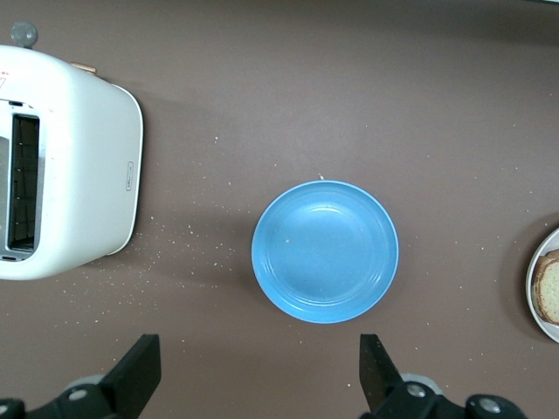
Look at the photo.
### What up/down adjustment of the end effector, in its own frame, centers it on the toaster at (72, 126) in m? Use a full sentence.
Seen from the wrist camera, the toaster sits off the gripper axis vertically, at 0.130 m up.

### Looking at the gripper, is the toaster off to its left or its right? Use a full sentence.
Horizontally, the toaster is offset from the gripper to the left.

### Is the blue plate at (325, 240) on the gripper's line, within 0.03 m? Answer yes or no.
no

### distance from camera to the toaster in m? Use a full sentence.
Looking through the camera, the toaster is about 0.314 m away.

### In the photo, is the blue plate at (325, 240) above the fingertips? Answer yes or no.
Yes.

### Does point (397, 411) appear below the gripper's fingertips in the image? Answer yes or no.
Yes.

